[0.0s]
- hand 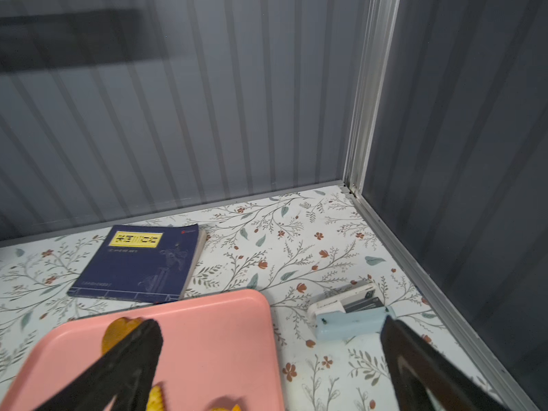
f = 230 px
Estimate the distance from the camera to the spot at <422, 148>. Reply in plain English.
About 37.6 centimetres.
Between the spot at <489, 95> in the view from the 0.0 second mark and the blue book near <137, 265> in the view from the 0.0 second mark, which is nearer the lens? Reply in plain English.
I'd say the spot at <489, 95> in the view from the 0.0 second mark.
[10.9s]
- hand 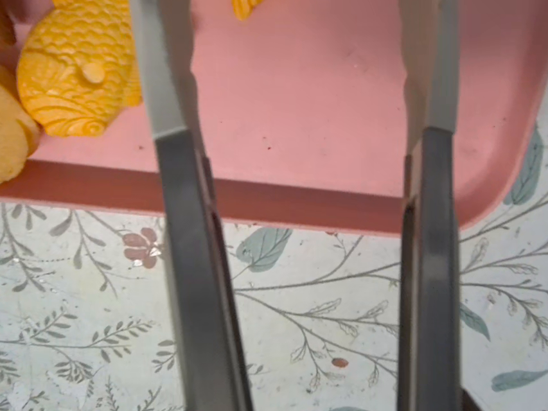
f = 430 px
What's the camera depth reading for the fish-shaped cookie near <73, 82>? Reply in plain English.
Roughly 14.2 centimetres.
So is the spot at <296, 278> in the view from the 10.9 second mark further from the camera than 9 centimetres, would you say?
Yes
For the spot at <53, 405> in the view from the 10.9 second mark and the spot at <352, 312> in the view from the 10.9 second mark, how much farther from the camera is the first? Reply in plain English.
3.4 centimetres more distance.
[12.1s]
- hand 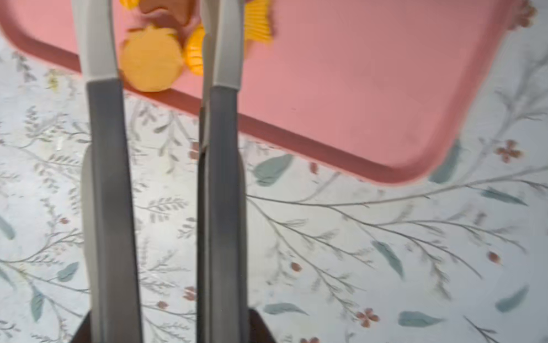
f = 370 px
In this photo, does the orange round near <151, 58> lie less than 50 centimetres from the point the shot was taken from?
Yes
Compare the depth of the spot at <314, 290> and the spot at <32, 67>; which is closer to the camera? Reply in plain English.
The closer one is the spot at <32, 67>.
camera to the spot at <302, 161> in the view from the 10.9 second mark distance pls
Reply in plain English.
The spot at <302, 161> in the view from the 10.9 second mark sits about 16.7 centimetres away.
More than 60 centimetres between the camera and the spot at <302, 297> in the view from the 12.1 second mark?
No
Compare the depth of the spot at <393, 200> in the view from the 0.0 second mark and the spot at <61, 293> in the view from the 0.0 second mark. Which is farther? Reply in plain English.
I'd go with the spot at <393, 200> in the view from the 0.0 second mark.
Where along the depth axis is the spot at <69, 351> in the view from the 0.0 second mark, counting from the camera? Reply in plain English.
Estimated at 29.7 centimetres.
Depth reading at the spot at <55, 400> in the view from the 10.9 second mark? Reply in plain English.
The depth is 23.3 centimetres.
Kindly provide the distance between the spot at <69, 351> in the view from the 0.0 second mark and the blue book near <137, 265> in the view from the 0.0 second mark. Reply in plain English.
12.5 centimetres
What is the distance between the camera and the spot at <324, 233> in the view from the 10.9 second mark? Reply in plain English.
18.3 centimetres.
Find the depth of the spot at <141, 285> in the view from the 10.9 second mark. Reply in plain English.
I'd estimate 20.0 centimetres.
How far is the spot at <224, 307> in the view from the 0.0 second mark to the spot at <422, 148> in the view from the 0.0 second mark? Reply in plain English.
The distance is about 38.9 centimetres.
